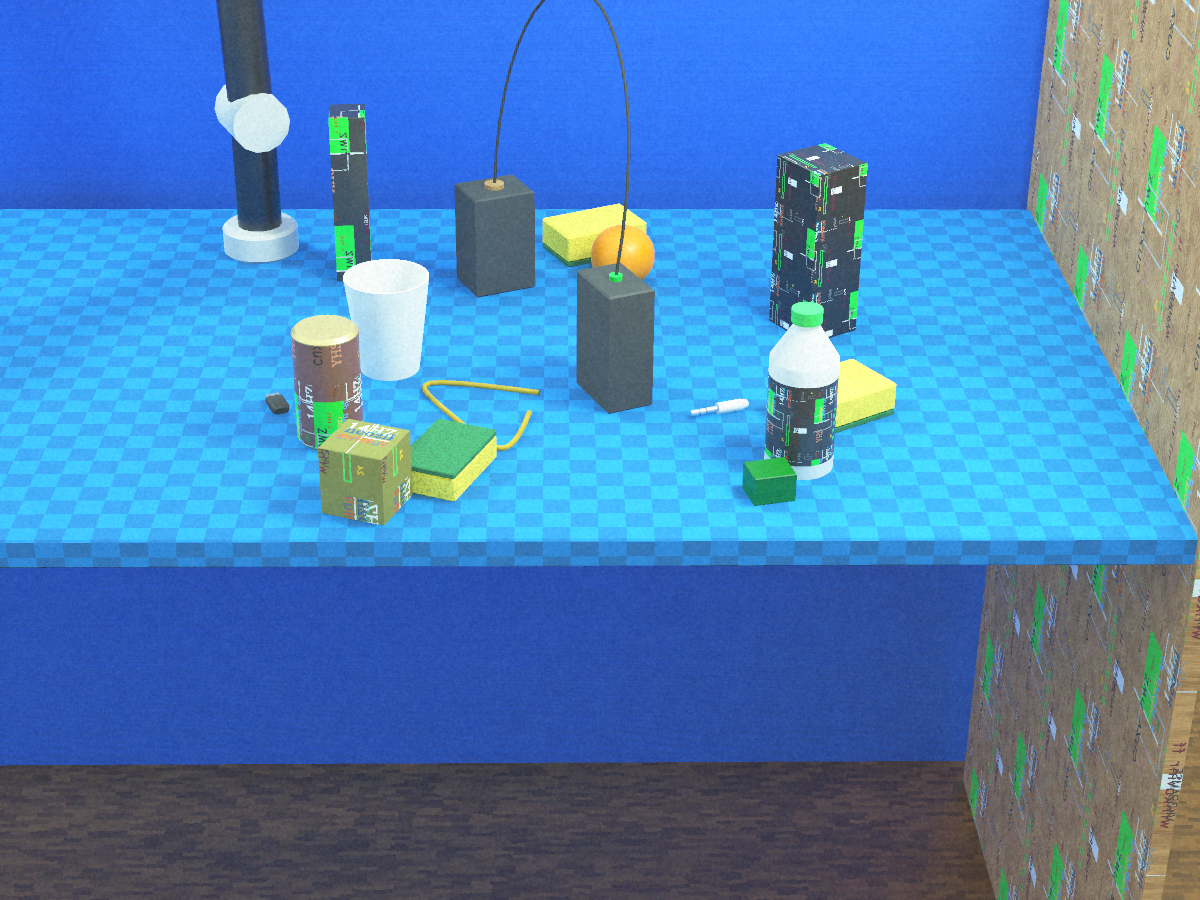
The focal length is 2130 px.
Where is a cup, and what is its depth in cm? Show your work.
Pixel: (388, 315)
Opposite edges: (386, 259), (386, 380)
Size in the image = 380 - 259 = 121 px
Real size ≈ 13.1 cm
Depth = focal length * real size / size in the image = 2130 * 13.1 / 121 = 230.6 cm
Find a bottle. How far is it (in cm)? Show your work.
Pixel: (803, 395)
Opposite edges: (797, 479), (808, 302)
Size in the image = sqrt((808 - 797)^2 + (479 - 302)^2) = 177 px
Real size ≈ 17.5 cm
Depth = focal length * real size / size in the image = 2130 * 17.5 / 177 = 210.6 cm
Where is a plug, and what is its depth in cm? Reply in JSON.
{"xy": [277, 403], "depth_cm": 218.3}
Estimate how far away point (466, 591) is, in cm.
301.2
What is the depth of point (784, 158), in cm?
228.6
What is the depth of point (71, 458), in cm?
209.6
